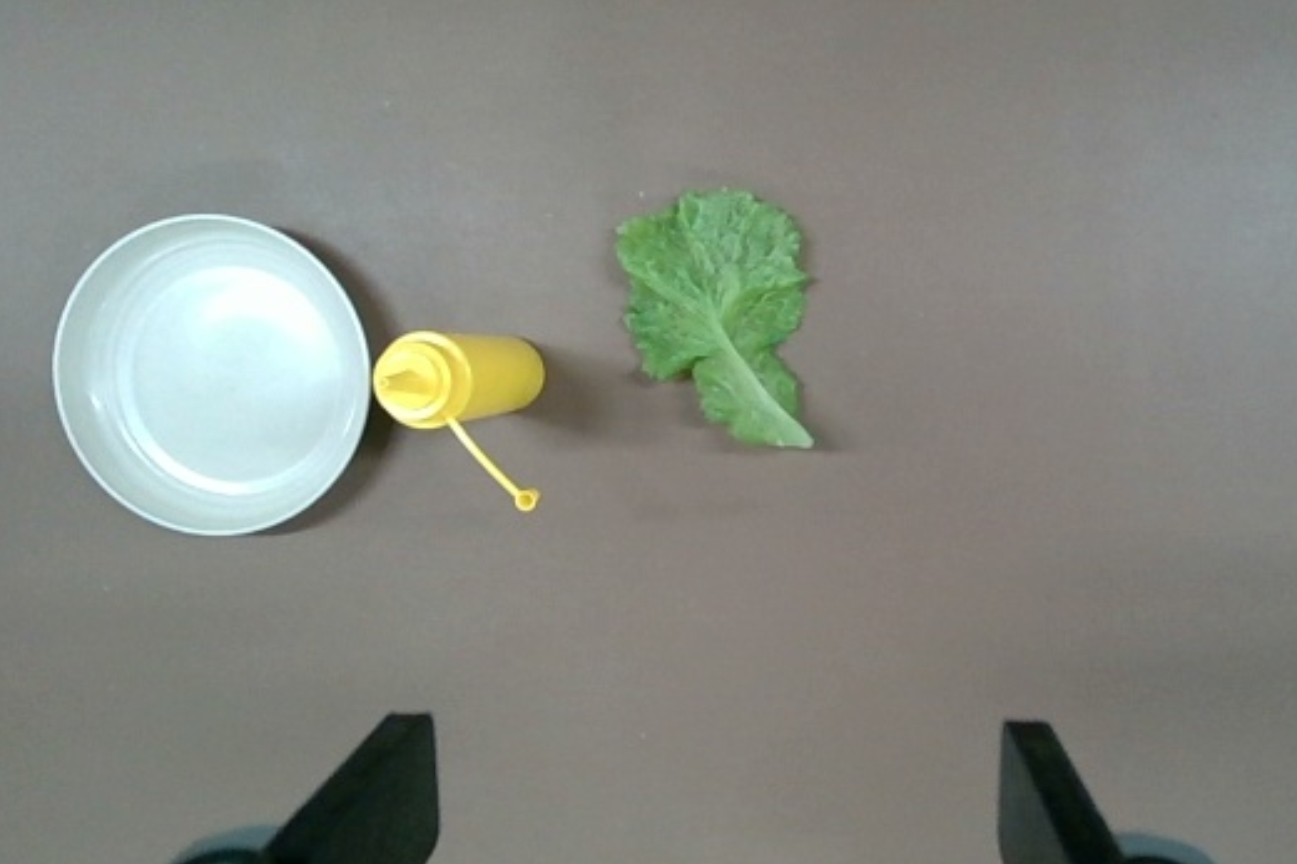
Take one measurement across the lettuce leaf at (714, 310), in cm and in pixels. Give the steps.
True size ≈ 13.9 cm
Opposite edges: (710, 193), (718, 422)
Size in pixels = √((718 − 710)² + (422 − 193)²) = 229 px
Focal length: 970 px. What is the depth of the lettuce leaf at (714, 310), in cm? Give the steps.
Depth = focal length × true size / size in pixels = 970 × 13.9 / 229 = 58.9 cm
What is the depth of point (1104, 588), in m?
0.606
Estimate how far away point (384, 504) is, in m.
0.615
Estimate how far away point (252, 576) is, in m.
0.621
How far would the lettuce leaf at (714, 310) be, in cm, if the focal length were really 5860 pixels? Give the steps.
Depth = focal length × true size / size in pixels = 5860 × 13.9 / 229 = 355.7 cm
